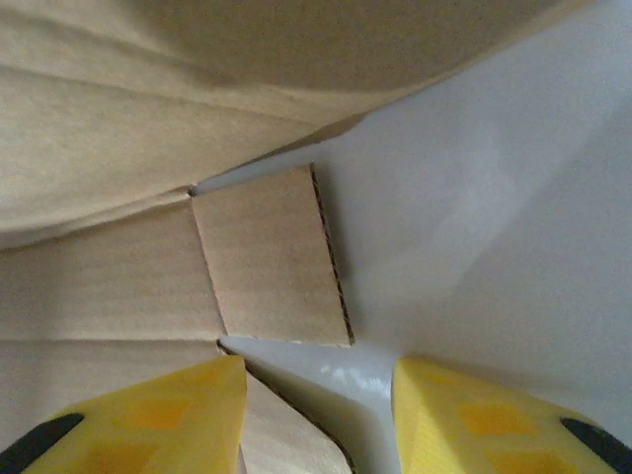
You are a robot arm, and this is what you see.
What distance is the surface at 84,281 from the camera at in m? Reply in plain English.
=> Its depth is about 0.162 m.
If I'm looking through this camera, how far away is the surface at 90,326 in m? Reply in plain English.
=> The depth is 0.166 m.
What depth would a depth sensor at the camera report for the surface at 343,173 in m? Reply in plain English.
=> I'd estimate 0.092 m.
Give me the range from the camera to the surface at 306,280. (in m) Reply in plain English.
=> I'd estimate 0.102 m.
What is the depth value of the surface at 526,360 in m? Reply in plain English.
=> 0.078 m, roughly.
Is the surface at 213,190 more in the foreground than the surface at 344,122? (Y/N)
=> N
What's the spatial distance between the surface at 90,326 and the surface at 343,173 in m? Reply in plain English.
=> That's roughly 0.138 m.
